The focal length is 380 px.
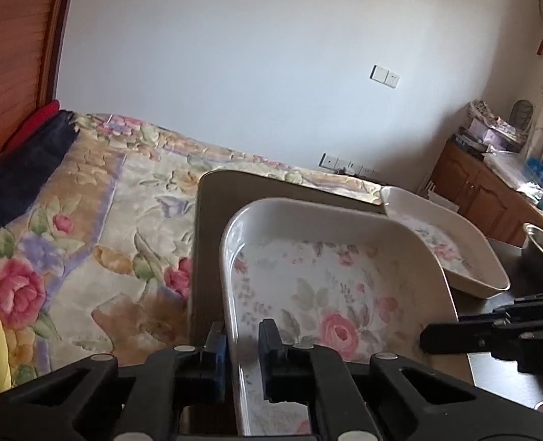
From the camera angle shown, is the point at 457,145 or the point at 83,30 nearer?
the point at 83,30

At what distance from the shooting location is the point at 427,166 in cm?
233.1

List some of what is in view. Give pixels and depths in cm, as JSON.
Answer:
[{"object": "white floral dish", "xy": [325, 276], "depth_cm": 19.4}, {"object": "dark table", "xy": [211, 215], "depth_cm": 29.4}, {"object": "floral bedspread", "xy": [105, 215], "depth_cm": 75.9}]

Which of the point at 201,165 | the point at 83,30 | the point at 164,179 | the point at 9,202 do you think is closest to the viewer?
the point at 9,202

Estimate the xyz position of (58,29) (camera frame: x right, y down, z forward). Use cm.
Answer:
(-58.1, -54.4, 83.4)

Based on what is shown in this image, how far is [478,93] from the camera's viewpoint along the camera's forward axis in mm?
2079

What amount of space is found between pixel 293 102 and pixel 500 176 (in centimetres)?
121.8

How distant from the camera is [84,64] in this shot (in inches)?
69.51

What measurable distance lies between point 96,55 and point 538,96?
2664mm

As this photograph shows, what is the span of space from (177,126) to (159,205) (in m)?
1.270

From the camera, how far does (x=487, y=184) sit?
185.3 cm

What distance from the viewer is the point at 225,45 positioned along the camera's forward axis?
183.6cm

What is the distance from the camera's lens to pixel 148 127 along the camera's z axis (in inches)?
49.96

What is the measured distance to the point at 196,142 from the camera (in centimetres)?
133.5

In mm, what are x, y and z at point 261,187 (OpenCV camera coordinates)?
(-9, -31, 358)

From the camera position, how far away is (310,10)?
1775 millimetres

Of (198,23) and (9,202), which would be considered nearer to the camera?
(9,202)

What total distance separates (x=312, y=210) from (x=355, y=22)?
200.3cm
